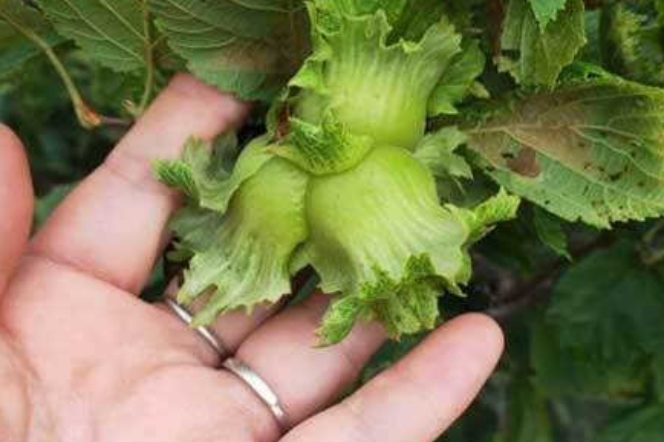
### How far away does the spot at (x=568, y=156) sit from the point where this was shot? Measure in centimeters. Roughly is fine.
32

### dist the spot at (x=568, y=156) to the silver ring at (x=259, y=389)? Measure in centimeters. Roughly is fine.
9

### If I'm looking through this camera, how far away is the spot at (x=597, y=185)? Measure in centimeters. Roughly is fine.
32

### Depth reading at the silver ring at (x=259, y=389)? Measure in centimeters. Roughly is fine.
35

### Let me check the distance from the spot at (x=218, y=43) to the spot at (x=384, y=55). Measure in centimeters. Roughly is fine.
4

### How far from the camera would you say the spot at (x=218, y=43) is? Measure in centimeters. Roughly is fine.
33

